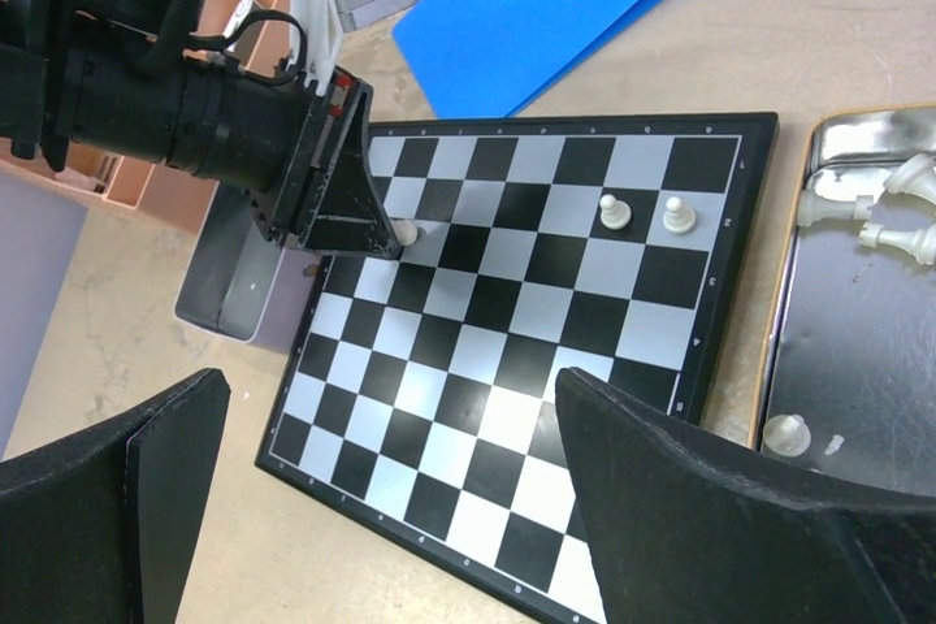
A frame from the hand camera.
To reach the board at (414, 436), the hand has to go right.
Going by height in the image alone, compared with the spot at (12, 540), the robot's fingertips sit higher.
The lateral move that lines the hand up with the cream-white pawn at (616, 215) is 12.3 centimeters to the right.
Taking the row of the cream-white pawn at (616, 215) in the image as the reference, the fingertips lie below it.
